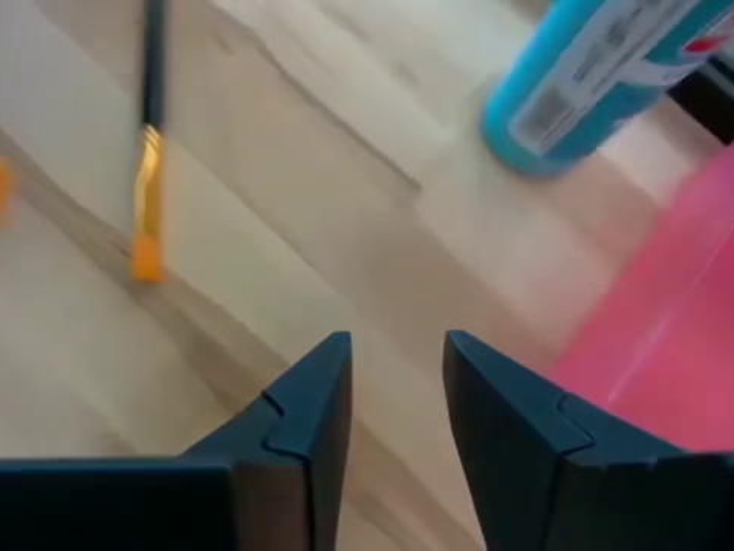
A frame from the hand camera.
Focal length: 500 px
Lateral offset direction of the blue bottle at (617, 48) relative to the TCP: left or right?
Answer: right
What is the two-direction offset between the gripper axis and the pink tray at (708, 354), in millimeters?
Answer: right by 135 millimeters / down by 50 millimeters
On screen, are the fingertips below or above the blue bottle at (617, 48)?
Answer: below
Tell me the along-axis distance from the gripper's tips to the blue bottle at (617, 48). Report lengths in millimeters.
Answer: 60 millimeters
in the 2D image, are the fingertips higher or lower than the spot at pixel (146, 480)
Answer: higher
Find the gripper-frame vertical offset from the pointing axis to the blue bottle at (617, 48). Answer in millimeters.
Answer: up by 66 millimeters
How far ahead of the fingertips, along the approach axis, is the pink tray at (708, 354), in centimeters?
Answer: 8.6 centimeters
